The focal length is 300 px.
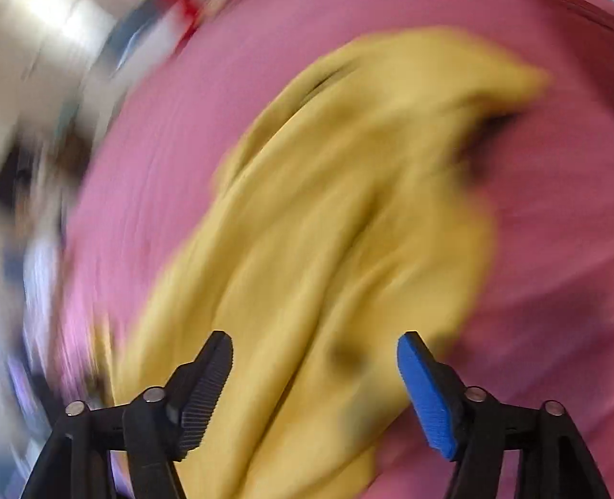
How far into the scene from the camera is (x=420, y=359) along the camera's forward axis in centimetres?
8.8

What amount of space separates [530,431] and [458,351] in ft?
0.215

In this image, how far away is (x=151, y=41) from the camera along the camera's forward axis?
47.25 inches

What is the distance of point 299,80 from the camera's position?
18.9cm

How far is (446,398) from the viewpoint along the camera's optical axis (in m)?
0.070

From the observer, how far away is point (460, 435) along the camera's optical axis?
5.8cm

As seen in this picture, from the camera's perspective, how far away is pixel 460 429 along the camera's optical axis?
0.059m

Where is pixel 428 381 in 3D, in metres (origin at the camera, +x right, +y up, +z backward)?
(0.037, -0.040, -0.079)

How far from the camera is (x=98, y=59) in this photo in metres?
1.186

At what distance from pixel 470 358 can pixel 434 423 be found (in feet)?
0.193

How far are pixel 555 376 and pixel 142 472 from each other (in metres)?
0.157

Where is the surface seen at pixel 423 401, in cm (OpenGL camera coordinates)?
(3.7, -4.8, -8.0)

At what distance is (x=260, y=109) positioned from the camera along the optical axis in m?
0.201

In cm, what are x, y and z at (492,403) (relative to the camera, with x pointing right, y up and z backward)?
(5.2, -4.3, -6.3)

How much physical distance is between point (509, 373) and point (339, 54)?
0.222 meters

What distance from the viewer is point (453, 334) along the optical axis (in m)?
0.120
